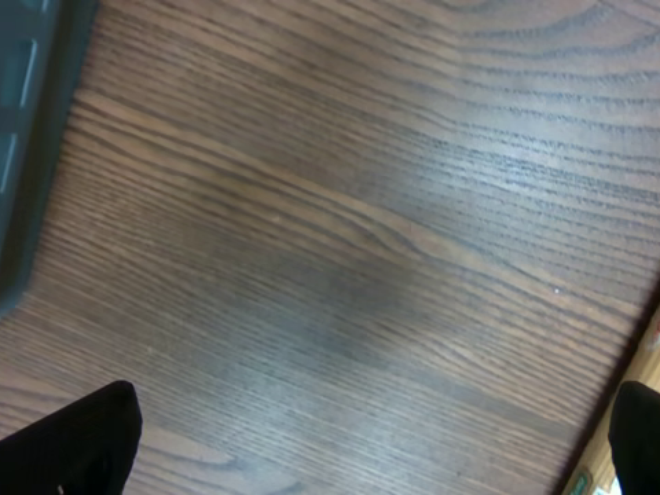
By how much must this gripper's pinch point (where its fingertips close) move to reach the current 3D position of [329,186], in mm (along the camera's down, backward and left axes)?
(-64, -126, 7)

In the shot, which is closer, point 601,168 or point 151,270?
point 601,168

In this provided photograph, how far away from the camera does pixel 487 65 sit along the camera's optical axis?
0.659ft

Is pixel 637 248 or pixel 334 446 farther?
pixel 334 446

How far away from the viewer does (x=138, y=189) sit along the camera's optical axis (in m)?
0.234

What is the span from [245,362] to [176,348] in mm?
38

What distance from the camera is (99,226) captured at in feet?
0.791

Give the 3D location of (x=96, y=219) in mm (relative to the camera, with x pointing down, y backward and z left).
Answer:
(-15, -241, 120)

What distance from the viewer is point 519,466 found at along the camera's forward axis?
238 millimetres

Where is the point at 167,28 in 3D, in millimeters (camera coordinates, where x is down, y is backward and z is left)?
(-103, -217, 76)

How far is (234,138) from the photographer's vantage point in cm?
22.3

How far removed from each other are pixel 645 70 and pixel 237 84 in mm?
191

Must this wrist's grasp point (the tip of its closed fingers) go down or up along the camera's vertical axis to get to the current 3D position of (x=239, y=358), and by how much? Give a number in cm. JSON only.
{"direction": "down", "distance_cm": 2.6}

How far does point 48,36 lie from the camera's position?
183 millimetres

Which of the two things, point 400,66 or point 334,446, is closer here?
point 400,66

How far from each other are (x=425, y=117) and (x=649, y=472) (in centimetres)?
17.1

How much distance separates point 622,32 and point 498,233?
10.6 cm

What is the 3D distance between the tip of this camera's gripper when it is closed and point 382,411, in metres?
0.158

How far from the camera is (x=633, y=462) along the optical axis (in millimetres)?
75

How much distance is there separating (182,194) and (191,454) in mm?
149

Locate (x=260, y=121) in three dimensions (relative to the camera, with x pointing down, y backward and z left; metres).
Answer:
(-0.061, -0.220, 0.033)

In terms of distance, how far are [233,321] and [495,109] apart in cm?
17.0

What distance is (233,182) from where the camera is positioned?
8.94 inches

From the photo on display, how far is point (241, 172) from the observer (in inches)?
8.88

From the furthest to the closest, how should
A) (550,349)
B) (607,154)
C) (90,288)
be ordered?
1. (90,288)
2. (550,349)
3. (607,154)

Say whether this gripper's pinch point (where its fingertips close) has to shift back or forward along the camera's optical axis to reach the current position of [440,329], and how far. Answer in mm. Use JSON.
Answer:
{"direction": "forward", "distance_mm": 133}

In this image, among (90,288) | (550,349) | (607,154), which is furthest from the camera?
(90,288)
